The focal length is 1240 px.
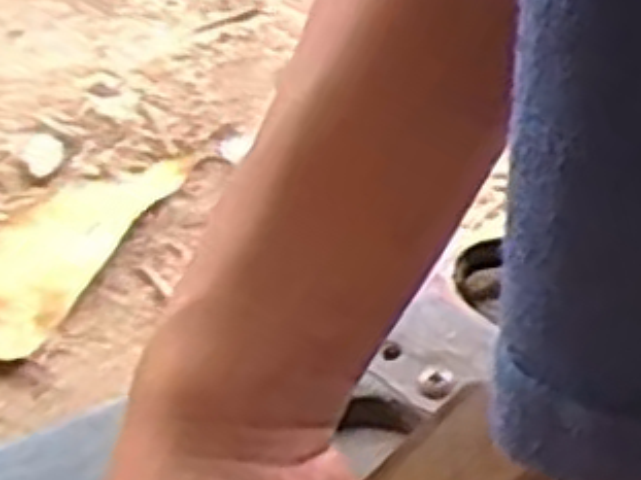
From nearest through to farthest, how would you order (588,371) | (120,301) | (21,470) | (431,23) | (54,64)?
(588,371), (431,23), (21,470), (120,301), (54,64)

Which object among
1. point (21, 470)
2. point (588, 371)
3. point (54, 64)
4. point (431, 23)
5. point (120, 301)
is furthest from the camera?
point (54, 64)

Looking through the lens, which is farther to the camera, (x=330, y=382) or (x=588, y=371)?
(x=330, y=382)

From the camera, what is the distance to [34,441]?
0.42m

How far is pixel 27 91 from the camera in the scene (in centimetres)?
53.7

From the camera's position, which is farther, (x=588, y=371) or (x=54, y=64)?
(x=54, y=64)

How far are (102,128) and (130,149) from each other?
0.059 ft

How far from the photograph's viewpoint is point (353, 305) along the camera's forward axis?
311mm

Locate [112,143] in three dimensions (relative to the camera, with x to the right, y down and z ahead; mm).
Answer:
(-83, -38, 514)

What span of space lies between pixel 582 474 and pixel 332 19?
15.1 centimetres

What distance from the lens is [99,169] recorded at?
1.654ft

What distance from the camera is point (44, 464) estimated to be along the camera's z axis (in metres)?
0.42

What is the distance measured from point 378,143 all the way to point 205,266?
5.2cm

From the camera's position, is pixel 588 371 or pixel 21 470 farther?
pixel 21 470

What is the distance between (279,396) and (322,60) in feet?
0.27

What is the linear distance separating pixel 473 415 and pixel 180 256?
0.650 ft

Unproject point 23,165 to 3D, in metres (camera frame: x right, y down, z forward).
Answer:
(-0.115, -0.028, 0.504)

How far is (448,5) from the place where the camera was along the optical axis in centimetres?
30.9

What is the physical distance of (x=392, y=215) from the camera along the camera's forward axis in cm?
31.2

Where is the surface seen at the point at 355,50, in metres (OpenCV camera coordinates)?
(0.009, -0.046, 0.304)

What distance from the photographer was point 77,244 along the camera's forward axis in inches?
18.62

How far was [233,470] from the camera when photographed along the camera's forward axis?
0.29 m

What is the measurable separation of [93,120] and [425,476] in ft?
0.89
